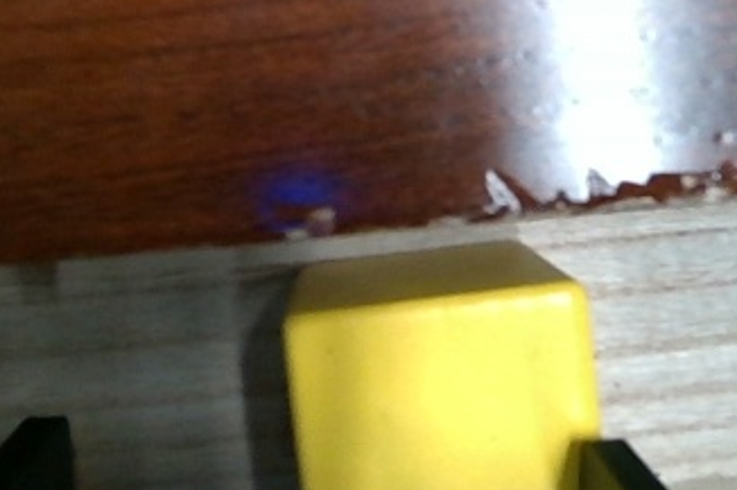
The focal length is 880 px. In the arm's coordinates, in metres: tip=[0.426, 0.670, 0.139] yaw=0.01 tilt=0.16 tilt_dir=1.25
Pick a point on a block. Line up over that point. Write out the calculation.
Block: at (446, 416)
Going straight down, the gripper lands at: (336, 445)
Offset right in the image ≈ 0.019 m
Offset up in the image ≈ 0.011 m
Image right, in the arm's axes = (cos(yaw), sin(yaw)) = (cos(0.01), sin(0.01)) = (1.000, 0.010)
Image up, in the arm's axes = (-sin(yaw), cos(yaw)) = (-0.010, 1.000)
Move = offset right · image right + offset up · image up = 0.019 · (1.000, 0.010) + 0.011 · (-0.010, 1.000) = (0.019, 0.011) m
Target = tip + move = (0.426, 0.670) + (0.019, 0.011) = (0.445, 0.681) m
Length of the move = √(0.019² + 0.011²) = 0.022 m
Lined up before moving (within 0.02 m)? 0.022 ≥ 0.02, so no
